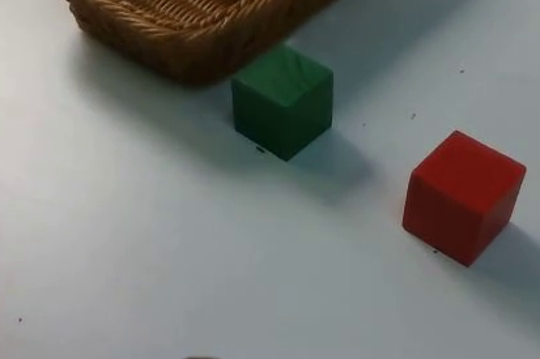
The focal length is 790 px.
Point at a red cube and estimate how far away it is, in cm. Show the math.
Position in the image: (463, 187)
Edges: (431, 244), (489, 148)
Span in the image = √((489 - 431)² + (244 - 148)²) = 112 px
Actual span ≈ 6.8 cm
Distance = focal length × actual span / span in the image = 790 × 6.8 / 112 = 48.0 cm
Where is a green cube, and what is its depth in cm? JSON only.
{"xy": [284, 95], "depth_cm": 51.8}
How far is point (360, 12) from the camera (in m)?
0.664
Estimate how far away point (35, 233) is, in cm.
51.2
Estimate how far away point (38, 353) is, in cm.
45.3
